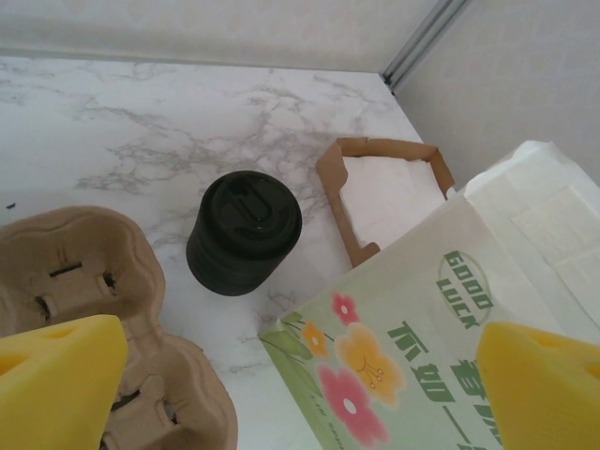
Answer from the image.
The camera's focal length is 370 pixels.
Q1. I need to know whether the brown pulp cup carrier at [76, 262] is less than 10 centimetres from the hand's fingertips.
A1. No

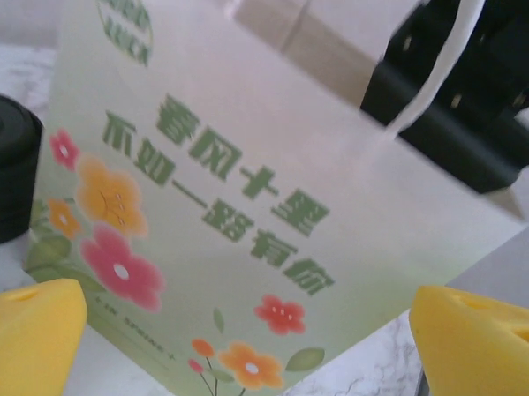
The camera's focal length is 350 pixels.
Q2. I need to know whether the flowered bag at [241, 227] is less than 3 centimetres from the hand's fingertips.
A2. No

